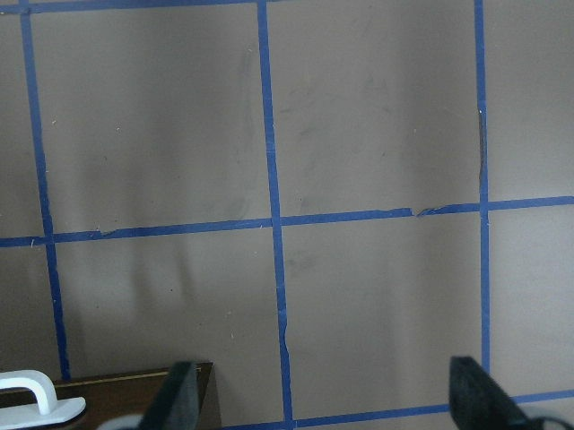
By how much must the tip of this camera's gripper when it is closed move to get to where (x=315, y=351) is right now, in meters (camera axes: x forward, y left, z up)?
(0.316, -0.019, -0.097)

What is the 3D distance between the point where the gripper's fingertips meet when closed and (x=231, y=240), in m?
0.307

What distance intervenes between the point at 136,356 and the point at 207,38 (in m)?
0.354

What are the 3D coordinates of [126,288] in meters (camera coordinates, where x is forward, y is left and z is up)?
(0.454, 0.177, -0.078)

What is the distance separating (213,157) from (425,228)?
0.250 metres

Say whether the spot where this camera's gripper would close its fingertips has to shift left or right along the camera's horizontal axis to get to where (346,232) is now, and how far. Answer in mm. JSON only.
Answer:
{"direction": "right", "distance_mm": 53}

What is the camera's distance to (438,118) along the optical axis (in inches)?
18.10

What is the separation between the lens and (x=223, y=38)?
43.5cm

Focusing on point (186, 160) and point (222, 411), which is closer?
point (186, 160)

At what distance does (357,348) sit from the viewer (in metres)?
0.480

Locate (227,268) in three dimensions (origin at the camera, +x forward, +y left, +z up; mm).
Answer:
(460, 67, -57)

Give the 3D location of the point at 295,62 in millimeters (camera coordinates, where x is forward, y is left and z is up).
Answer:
(443, -8, 165)

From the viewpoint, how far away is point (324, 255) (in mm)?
466

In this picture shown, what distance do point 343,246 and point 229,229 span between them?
128 millimetres

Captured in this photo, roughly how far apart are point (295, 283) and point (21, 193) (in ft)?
1.005

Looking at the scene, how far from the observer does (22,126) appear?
430 millimetres

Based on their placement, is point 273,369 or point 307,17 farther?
point 273,369

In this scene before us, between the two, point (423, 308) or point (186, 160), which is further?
point (423, 308)

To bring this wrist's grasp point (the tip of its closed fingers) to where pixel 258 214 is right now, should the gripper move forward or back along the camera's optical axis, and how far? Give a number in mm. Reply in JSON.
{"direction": "forward", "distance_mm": 296}

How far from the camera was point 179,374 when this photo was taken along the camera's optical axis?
0.133 meters

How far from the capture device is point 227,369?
471 millimetres

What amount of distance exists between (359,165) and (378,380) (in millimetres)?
251

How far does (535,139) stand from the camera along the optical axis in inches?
18.49

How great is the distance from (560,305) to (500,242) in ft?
0.362

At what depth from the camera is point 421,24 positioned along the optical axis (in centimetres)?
44.8
